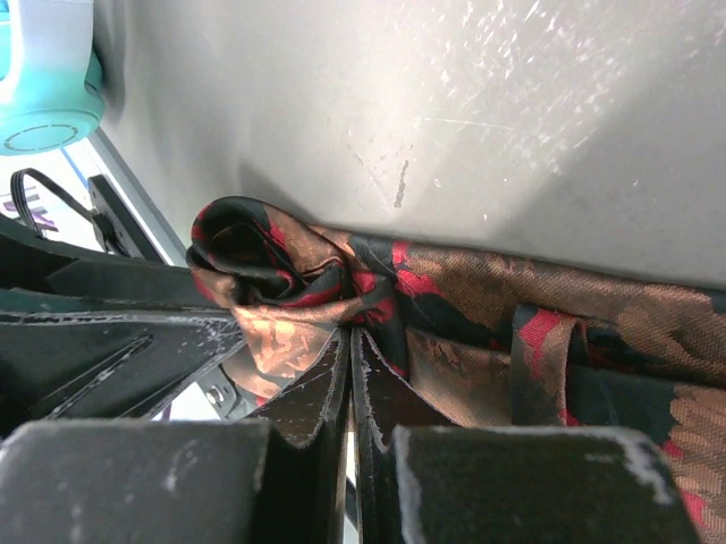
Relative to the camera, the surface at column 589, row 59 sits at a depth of eight centimetres.
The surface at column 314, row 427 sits seven centimetres from the camera.
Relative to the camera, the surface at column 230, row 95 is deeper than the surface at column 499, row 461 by thirteen centimetres.
